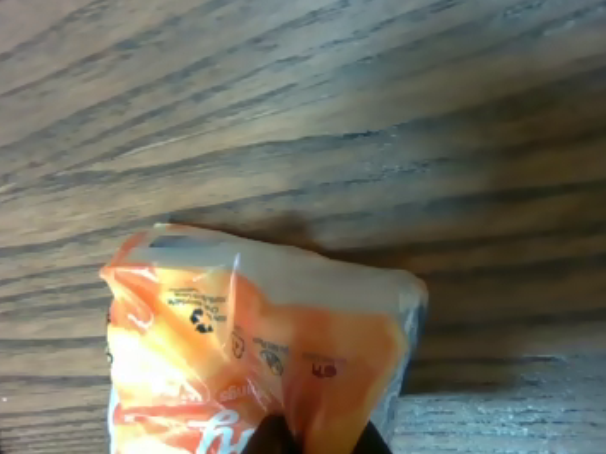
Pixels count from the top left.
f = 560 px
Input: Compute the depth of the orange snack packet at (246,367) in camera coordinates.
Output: 3.7 inches
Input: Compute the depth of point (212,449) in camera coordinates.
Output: 4.0 inches
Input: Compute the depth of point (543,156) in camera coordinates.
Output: 3.4 inches
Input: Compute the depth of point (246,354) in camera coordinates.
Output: 3.6 inches
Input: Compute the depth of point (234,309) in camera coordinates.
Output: 3.7 inches
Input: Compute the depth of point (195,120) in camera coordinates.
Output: 4.0 inches
